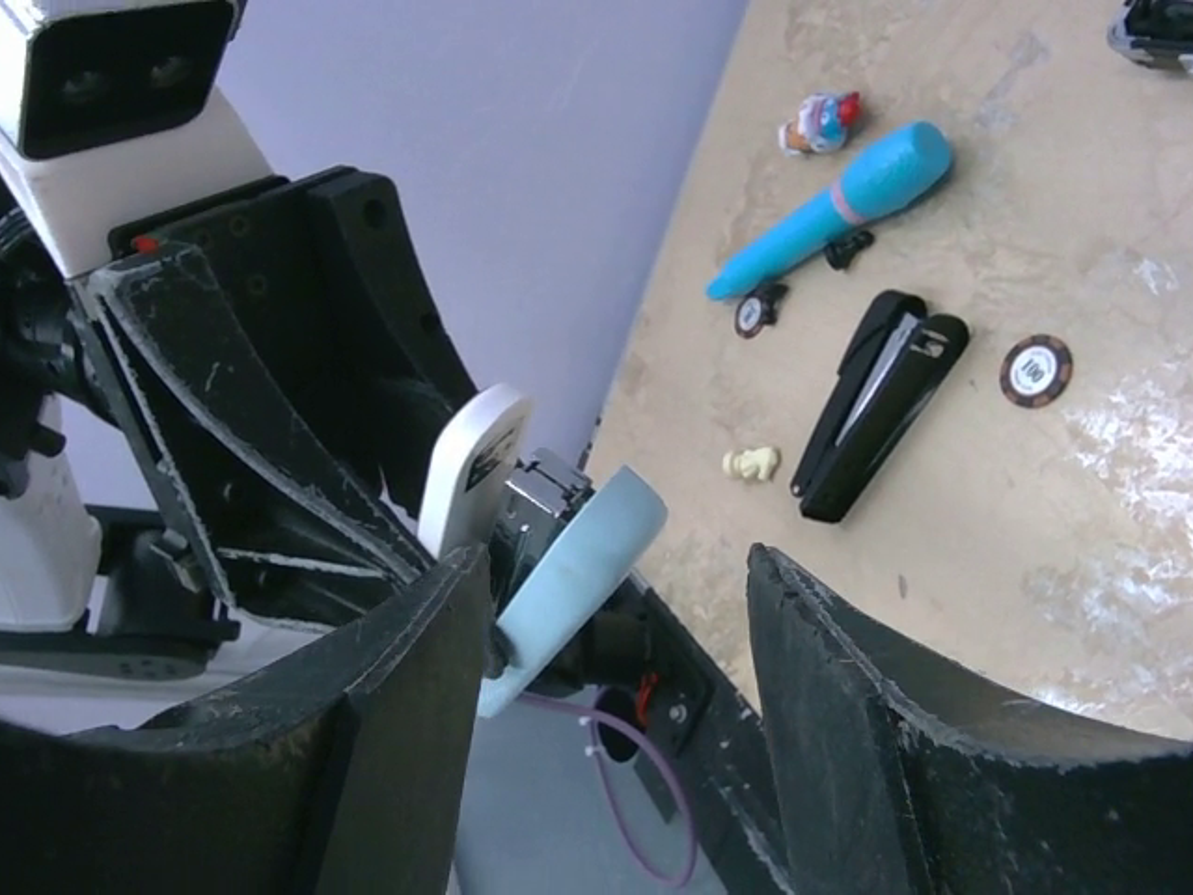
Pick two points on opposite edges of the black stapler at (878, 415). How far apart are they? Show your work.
Real size ≈ 5.2 cm
Opposite edges: (834, 389), (904, 431)
Size in pixels = √((904 − 834)² + (431 − 389)²) = 82 px
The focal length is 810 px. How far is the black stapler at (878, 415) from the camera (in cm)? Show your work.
Distance = focal length × real size / size in pixels = 810 × 5.2 / 82 = 51.4 cm
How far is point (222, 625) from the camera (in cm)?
48.4
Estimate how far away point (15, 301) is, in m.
0.235
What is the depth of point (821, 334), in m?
0.587
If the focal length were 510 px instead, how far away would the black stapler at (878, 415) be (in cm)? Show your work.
Distance = focal length × real size / size in pixels = 510 × 5.2 / 82 = 32.3 cm
